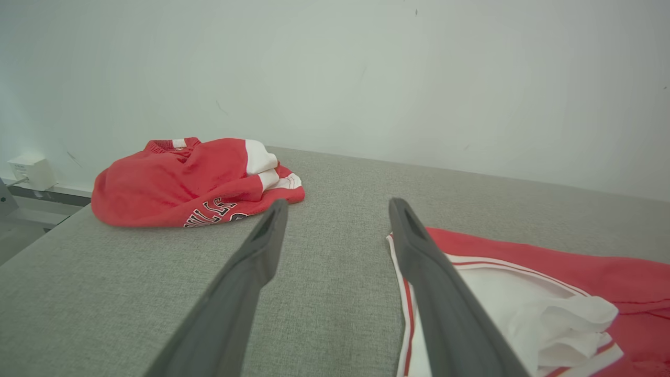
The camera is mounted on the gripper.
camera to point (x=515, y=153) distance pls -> approx. 588 millimeters
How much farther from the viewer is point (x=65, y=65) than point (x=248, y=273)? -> approx. 472 millimeters
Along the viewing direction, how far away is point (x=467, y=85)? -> approx. 524 millimeters
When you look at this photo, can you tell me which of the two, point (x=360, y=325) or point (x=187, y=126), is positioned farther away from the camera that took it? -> point (x=187, y=126)
